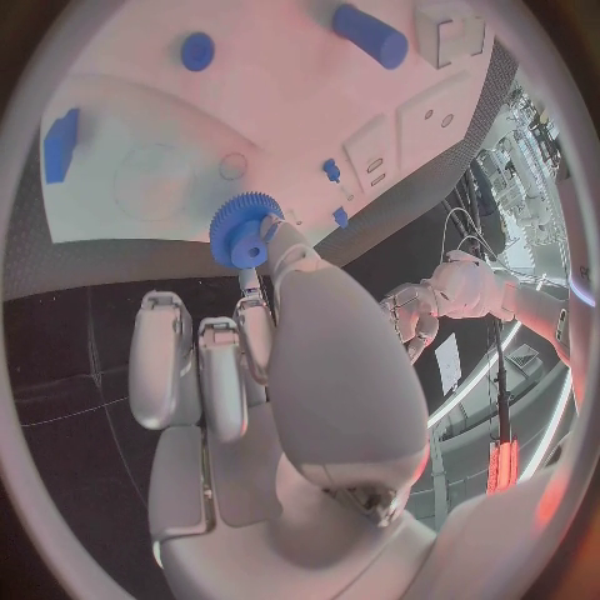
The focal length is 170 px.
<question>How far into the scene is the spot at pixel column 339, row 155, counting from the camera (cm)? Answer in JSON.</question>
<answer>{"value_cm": 15.1}</answer>
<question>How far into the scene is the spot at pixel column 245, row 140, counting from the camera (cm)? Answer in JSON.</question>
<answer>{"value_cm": 10.0}</answer>
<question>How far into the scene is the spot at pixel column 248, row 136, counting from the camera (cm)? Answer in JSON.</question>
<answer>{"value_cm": 8.7}</answer>
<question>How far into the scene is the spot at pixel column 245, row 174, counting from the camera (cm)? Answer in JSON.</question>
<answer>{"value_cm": 12.8}</answer>
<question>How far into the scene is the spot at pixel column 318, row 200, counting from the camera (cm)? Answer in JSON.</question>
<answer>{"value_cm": 21.5}</answer>
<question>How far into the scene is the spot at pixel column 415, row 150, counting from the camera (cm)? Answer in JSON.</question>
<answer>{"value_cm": 16.2}</answer>
